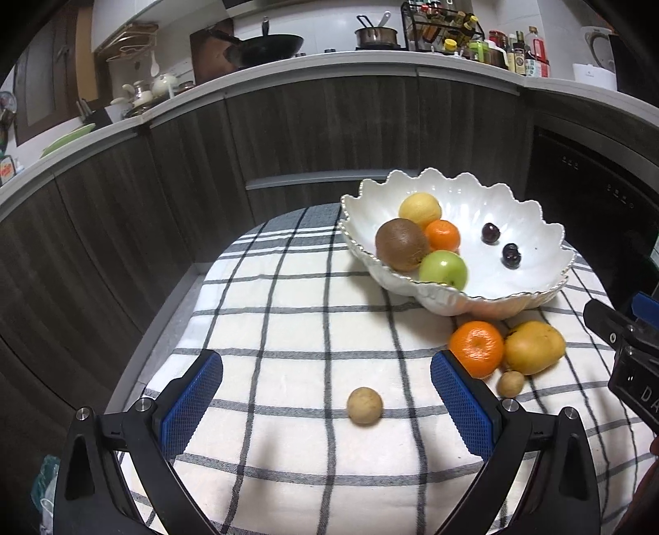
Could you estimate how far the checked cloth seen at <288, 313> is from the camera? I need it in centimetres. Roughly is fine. about 25 centimetres
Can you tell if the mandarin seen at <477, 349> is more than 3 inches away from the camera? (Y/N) Y
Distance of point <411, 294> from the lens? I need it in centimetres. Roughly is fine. about 20 centimetres
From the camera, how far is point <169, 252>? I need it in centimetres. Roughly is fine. about 92 centimetres
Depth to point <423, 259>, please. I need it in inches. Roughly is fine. about 9 inches
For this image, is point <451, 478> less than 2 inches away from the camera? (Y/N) N
